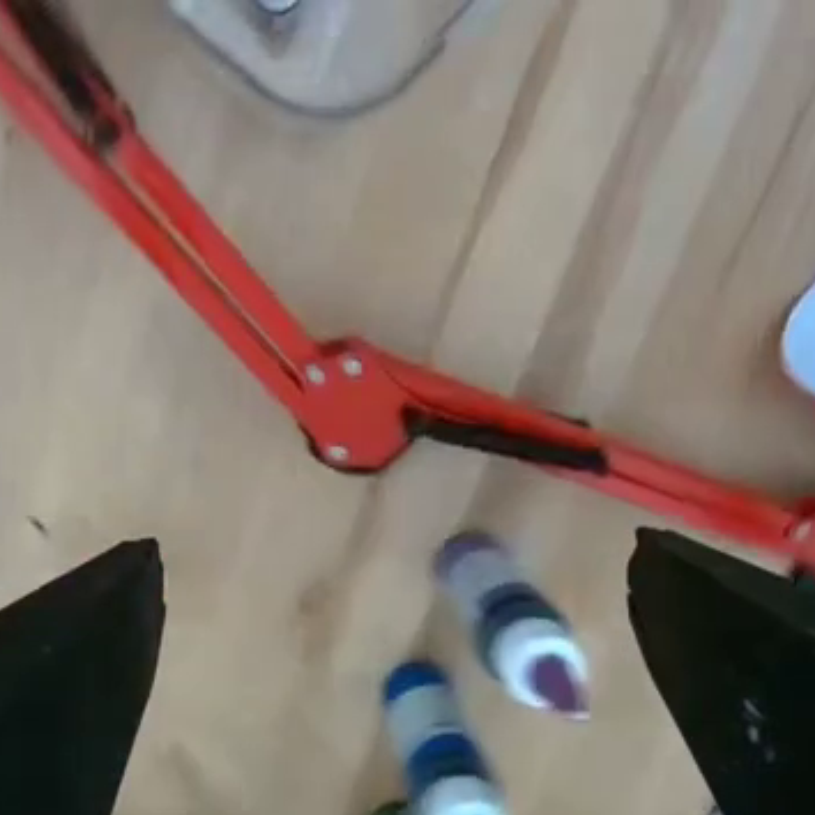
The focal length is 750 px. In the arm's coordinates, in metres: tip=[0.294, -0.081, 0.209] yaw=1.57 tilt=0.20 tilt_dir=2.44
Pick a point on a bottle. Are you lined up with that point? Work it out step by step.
Bottle: at (532, 654)
Where the gripper would land: (290, 384)
Error right in the picture ~ 0.078 m
Error up in the picture ~ -0.088 m
Picture right, in the arm's axes = (cos(yaw), sin(yaw)) = (cos(1.57), sin(1.57)) = (0.001, 1.000)
Picture up, in the arm's axes = (-sin(yaw), cos(yaw)) = (-1.000, 0.001)
Move = error right * picture right + error up * picture up = 0.078 * (0.001, 1.000) + (-0.088) * (-1.000, 0.001) = (0.088, 0.078) m
Goal = tip + move = (0.294, -0.081) + (0.088, 0.078) = (0.382, -0.003) m
Distance to move = sqrt(0.088**2 + 0.078**2) = 0.118 m
Lined up (within 0.02 m)? 0.118 >= 0.02, so no
